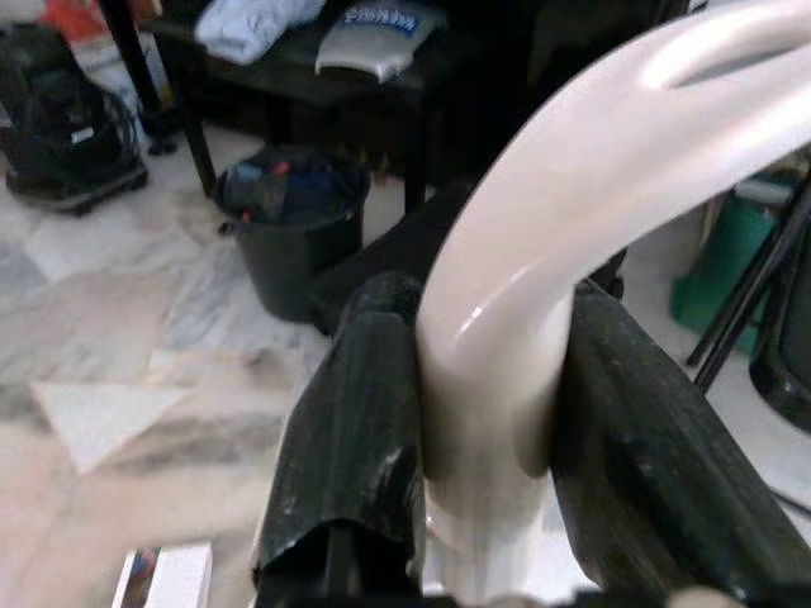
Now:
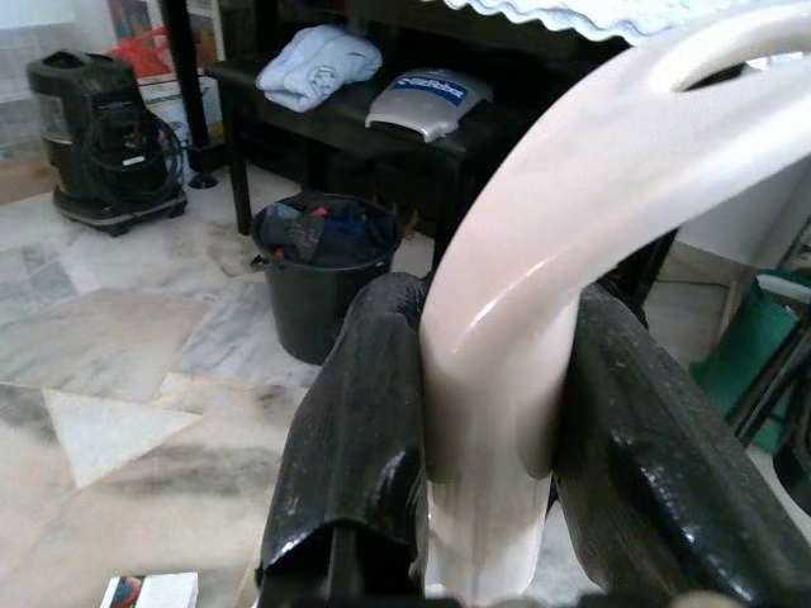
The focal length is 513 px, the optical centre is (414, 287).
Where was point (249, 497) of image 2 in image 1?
[249, 461]
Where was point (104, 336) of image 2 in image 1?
[83, 321]
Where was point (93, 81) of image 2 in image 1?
[22, 53]
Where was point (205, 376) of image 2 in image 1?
[192, 350]
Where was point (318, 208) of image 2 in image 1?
[280, 164]
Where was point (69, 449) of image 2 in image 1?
[66, 437]
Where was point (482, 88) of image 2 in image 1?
[435, 14]
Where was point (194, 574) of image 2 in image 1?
[206, 545]
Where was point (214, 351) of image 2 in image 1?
[197, 323]
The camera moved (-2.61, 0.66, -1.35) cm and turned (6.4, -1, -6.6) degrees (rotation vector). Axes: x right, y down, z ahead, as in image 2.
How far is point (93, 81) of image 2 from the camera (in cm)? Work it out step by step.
In image 1: (22, 53)
Lens distortion: small
Corrected for the turn = (22, 53) rotated by (-6.4, 1, 6.6) degrees = (78, 82)
Disparity in x = 78 - 93 = -15 px
Pixels from centre = 78 - 414 = -336 px
Depth = (focal length * move right - pixels from centre * move ahead) / disparity = (513 * (-2.61) - (-336) * (-1.35)) / (-15) = (-1338.93 - 453.6) / (-15) = -1792.53 / (-15) = 119.5 cm
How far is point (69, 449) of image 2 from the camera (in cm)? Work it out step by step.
In image 1: (66, 437)
Lens distortion: small
Corrected for the turn = (66, 437) rotated by (-6.4, 1, 6.6) degrees = (48, 457)
Disparity in x = 48 - 69 = -21 px
Pixels from centre = 48 - 414 = -366 px
Depth = (focal length * move right - pixels from centre * move ahead) / disparity = (513 * (-2.61) - (-366) * (-1.35)) / (-21) = (-1338.93 - 494.1) / (-21) = -1833.03 / (-21) = 87.3 cm
